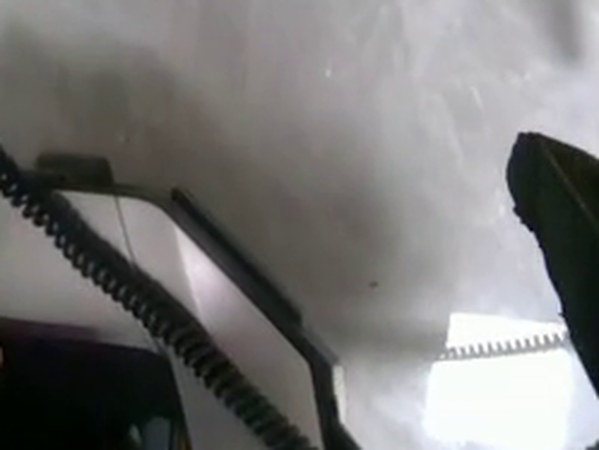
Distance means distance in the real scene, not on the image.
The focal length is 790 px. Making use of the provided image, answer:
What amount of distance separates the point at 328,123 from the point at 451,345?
0.218 m

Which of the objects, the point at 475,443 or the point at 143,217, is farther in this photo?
the point at 475,443

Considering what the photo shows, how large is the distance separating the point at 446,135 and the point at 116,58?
0.970ft

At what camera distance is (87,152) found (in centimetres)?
71.1

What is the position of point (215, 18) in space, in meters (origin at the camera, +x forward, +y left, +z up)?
(0.690, 0.075, 0.183)

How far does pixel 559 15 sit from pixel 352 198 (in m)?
0.222

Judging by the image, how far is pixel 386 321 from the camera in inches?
28.50

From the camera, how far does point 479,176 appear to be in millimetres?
700

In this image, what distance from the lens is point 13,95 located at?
2.318 feet

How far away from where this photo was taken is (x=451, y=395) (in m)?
0.731

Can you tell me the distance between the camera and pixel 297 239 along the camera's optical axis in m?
0.715

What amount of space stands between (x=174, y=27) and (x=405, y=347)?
348 millimetres

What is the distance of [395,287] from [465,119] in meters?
0.155

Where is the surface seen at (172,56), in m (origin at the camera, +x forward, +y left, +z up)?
(0.696, 0.114, 0.151)

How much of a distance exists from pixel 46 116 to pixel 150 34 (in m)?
0.124

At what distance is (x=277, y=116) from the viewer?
2.293 feet

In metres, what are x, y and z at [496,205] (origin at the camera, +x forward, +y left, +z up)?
(0.700, -0.160, 0.018)

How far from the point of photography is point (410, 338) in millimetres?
725

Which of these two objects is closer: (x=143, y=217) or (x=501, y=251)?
(x=143, y=217)

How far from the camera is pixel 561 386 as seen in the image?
28.47 inches
